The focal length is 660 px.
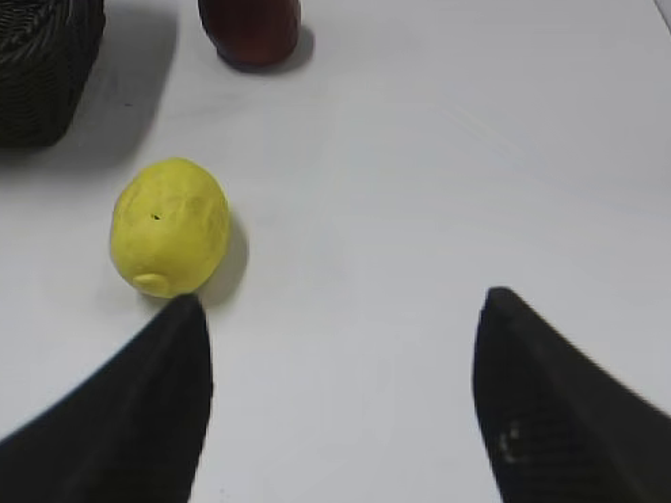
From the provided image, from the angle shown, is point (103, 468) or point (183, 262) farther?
point (183, 262)

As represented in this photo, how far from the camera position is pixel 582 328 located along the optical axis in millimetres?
322

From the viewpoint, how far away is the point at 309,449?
299 mm

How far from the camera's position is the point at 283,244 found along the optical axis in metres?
0.352

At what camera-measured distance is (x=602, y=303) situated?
12.95 inches

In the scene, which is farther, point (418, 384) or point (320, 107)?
point (320, 107)

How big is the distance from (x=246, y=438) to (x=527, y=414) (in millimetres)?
225

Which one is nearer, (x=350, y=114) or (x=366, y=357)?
(x=366, y=357)

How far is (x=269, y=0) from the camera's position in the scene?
38.2 centimetres

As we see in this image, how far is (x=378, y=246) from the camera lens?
0.350 meters

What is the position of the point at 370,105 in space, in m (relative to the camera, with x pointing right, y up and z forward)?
(0.022, 0.090, 0.401)

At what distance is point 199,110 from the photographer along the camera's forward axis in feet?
1.322

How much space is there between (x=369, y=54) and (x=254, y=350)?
0.210m

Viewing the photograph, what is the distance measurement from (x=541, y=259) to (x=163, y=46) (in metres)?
0.274

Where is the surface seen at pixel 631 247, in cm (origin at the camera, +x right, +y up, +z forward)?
(15.3, 0.2, 34.4)

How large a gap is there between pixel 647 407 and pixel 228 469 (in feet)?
0.789

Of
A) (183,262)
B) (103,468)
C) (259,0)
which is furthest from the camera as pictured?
(259,0)

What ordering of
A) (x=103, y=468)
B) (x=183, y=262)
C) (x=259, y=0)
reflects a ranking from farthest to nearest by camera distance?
(x=259, y=0) > (x=183, y=262) > (x=103, y=468)

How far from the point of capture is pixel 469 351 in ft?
1.045

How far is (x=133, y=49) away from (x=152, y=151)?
89 millimetres

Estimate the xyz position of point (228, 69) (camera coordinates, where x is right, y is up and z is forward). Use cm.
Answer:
(-6.8, 11.6, 42.0)

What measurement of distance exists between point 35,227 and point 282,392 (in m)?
0.165

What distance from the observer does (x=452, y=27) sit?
434 millimetres
